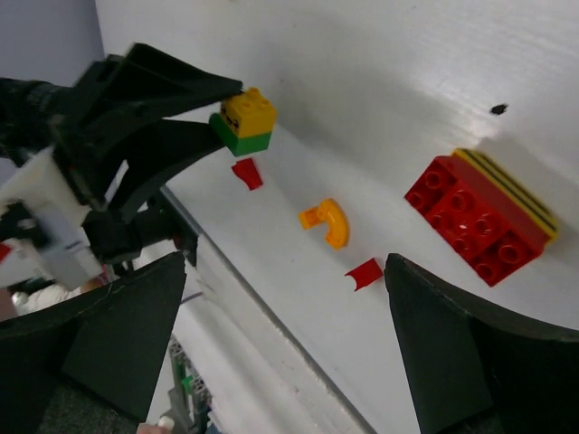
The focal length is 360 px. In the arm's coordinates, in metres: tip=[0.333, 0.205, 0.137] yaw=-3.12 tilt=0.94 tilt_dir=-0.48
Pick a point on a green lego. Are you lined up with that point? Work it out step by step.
Green lego: pixel (240, 146)
Spot straight below the gripper: (405, 203)
Error right in the picture ≈ -0.137 m
Error up in the picture ≈ 0.006 m
Picture right, in the arm's axes = (cos(yaw), sin(yaw)) = (cos(-3.12), sin(-3.12)) = (-1.000, -0.022)
Picture up, in the arm's axes = (-sin(yaw), cos(yaw)) = (0.022, -1.000)
Move = error right · picture right + error up · picture up = -0.137 · (-1.000, -0.022) + 0.006 · (0.022, -1.000) = (0.137, -0.003) m
Target = tip + move = (0.333, 0.205) + (0.137, -0.003) = (0.470, 0.202) m
Length of the move = √(0.137² + (-0.003)²) = 0.137 m
Lined up (within 0.02 m)? 0.137 ≥ 0.02, so no
